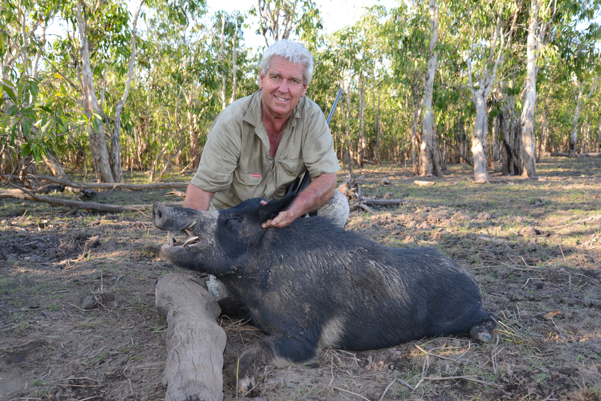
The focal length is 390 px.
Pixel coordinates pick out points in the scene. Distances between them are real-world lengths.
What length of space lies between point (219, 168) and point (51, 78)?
11.2 meters

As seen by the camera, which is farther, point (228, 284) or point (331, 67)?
point (331, 67)

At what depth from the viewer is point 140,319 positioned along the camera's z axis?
3.23m

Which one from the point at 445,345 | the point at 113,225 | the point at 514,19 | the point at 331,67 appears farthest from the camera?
the point at 331,67

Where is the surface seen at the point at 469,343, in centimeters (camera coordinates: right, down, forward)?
(126, 107, 291)

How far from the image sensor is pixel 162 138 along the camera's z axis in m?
23.0

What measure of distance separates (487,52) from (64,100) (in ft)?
47.4

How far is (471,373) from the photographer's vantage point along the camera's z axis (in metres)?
2.54

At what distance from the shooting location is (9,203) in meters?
8.58

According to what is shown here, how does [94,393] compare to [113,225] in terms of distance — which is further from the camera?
[113,225]

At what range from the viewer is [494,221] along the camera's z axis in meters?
6.66

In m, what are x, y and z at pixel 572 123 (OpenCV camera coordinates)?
(21.40, -6.10, 30.63)

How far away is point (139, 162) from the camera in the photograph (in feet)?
75.6

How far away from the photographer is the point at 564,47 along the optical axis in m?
15.1

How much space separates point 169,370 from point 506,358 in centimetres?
221

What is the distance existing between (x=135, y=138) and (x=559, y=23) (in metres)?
21.2

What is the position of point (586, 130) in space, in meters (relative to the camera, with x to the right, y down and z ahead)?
(29.30, -7.18, 39.83)

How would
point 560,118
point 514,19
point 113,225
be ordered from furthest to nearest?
point 560,118
point 514,19
point 113,225

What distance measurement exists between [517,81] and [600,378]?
16.5m

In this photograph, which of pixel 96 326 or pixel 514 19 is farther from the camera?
pixel 514 19

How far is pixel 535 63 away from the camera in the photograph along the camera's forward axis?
13700mm

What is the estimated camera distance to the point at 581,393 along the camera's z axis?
220cm

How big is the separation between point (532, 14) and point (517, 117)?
4.19 m
